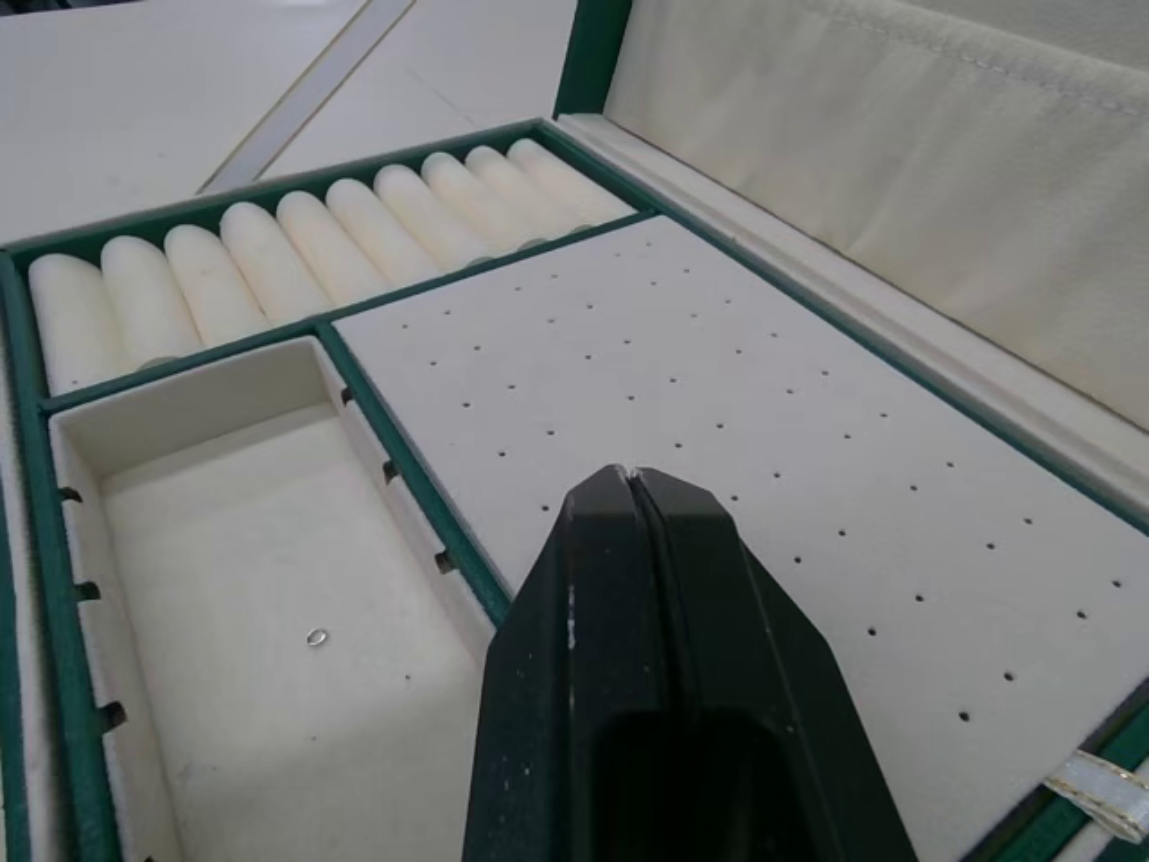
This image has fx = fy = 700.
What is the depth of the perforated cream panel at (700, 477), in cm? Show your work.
True size ≈ 12.7 cm
Edge pixels: (425, 294), (1084, 733)
Size in pixels = √((1084 - 425)² + (733 - 294)²) = 792 px
Distance from the camera = focal length · true size / size in pixels = 700 · 12.7 / 792 = 11.2 cm
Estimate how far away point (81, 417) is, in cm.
11.6
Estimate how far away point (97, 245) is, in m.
0.152
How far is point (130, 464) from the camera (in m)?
0.126
